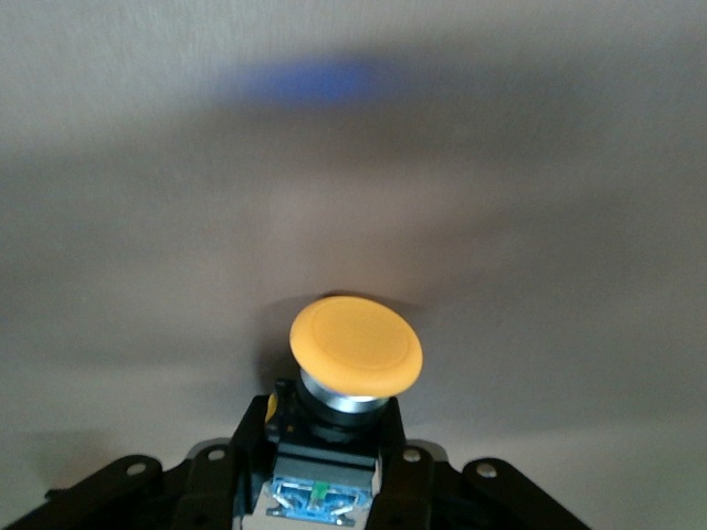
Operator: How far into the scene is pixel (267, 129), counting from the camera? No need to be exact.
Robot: about 12 centimetres
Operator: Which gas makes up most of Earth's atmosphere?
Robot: Nitrogen
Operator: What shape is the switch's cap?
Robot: It is round, like a thick disc or mushroom head.
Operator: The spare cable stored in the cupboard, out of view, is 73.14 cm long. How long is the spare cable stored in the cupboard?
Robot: The spare cable is 73.14 cm long.
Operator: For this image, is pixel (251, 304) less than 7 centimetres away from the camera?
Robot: nope
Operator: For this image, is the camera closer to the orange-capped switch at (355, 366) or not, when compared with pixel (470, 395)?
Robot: yep
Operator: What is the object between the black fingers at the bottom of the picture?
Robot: It is a push-button switch.
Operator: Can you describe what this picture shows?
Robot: A gripper's black fingers are at the bottom edge around a push-button switch with a wide yellow-orange cap, in front of a blurry grey metallic-looking surface.
